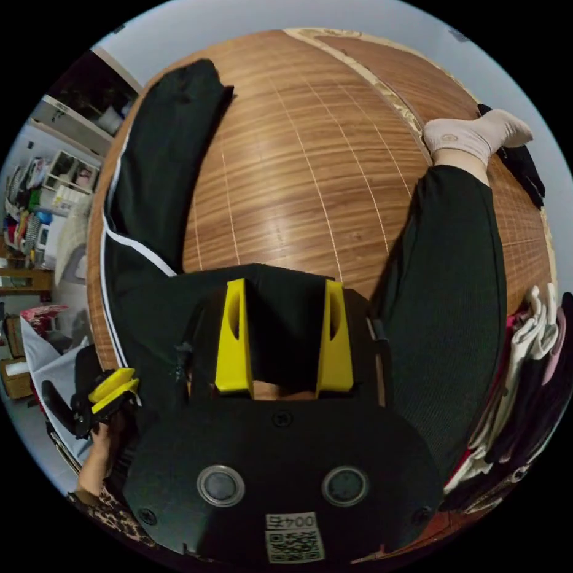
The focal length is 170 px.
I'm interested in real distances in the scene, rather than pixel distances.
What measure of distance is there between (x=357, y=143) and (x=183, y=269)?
423 mm

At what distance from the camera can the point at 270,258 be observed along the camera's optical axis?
0.278 meters

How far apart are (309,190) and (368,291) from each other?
197 mm

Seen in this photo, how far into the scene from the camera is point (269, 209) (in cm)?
27.7

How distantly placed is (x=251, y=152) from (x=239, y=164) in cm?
3.6

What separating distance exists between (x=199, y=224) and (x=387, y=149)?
1.328 ft

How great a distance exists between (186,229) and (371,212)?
344mm

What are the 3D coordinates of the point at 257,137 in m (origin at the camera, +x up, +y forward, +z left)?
(0.311, 0.279, 0.062)

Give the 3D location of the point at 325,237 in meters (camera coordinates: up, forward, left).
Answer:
(0.078, 0.267, -0.063)

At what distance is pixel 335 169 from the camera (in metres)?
0.262

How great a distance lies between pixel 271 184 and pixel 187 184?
7.05 inches

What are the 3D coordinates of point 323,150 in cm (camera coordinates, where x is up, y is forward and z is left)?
(26.0, 26.5, -7.1)

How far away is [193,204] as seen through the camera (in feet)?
0.962

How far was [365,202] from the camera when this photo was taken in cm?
25.7

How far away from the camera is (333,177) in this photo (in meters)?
0.263

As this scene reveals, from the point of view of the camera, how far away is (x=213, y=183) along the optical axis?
28.8cm

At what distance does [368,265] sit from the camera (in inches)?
10.25

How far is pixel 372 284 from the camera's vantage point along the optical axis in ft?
0.855
